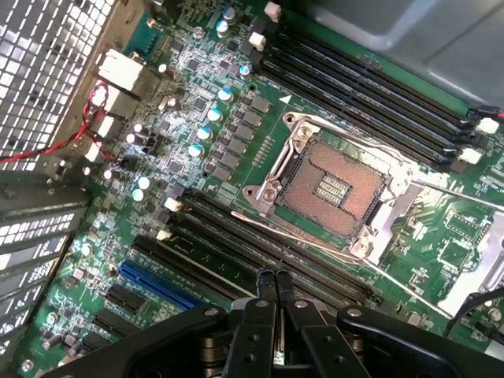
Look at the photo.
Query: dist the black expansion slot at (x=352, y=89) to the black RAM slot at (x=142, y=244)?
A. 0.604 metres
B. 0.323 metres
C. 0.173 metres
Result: C
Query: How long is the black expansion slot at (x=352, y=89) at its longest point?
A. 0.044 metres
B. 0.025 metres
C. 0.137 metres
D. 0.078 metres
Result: C
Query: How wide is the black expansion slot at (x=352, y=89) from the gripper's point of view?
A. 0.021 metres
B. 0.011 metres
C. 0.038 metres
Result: C
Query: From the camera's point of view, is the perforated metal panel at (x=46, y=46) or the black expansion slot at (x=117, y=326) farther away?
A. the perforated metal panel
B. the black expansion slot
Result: B
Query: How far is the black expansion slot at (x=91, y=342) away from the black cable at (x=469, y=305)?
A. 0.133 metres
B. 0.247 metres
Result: B
